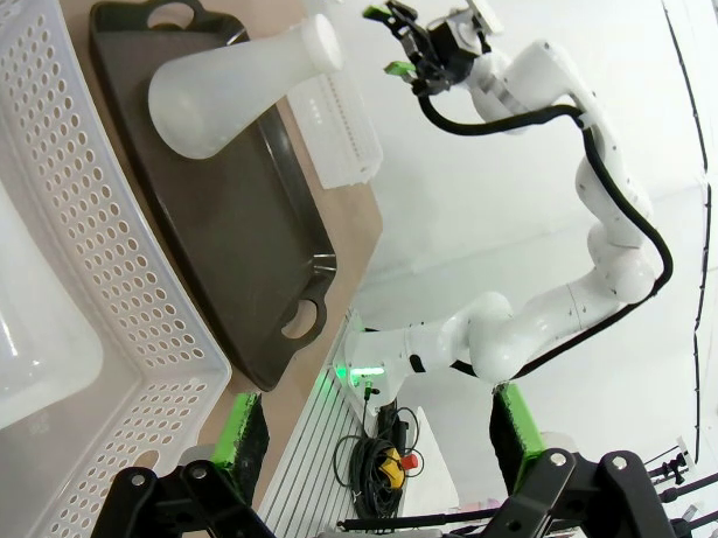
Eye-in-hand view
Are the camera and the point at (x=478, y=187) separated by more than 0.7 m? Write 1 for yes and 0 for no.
1
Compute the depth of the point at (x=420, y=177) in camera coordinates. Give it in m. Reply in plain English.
Measured from the camera, the point at (x=420, y=177) is 1.51 m away.
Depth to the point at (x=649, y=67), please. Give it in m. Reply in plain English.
The distance between the lens and the point at (x=649, y=67) is 1.03 m.
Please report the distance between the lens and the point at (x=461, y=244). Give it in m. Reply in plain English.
The distance between the lens and the point at (x=461, y=244) is 1.61 m.
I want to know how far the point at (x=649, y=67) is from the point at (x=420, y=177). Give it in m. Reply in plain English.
The point at (x=420, y=177) lies at a distance from the point at (x=649, y=67) of about 0.92 m.
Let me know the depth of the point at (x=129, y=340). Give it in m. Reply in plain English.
Measured from the camera, the point at (x=129, y=340) is 0.27 m away.
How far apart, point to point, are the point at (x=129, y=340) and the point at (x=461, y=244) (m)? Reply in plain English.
The vector from the point at (x=129, y=340) to the point at (x=461, y=244) has a length of 1.46 m.
